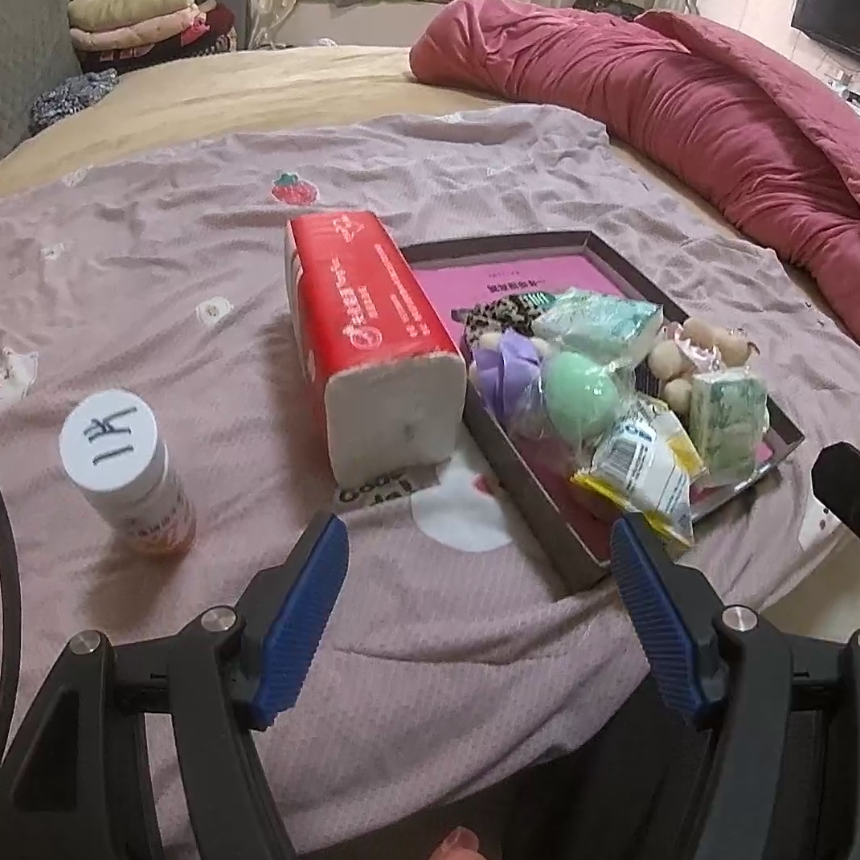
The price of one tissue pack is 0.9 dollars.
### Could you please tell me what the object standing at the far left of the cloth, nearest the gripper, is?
A white-capped bottle

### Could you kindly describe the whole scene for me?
A black gripper with blue pads reaches towards a bed covered with a pinkish cloth that has a strawberry print. On the cloth are a white-capped bottle, a red and white pack of tissues, and a dark-edged tray holding several small wrapped items. Behind them are a bundled pink duvet and a stack of folded fabrics.

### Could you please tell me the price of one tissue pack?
0.9 dollars

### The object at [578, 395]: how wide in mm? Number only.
41

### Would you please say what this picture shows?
It shows a gripper facing a bed where a bottle, a red and white tissue pack and a tray of small items sit on a pinkish cloth.

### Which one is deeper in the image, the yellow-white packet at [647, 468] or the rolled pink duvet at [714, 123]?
rolled pink duvet

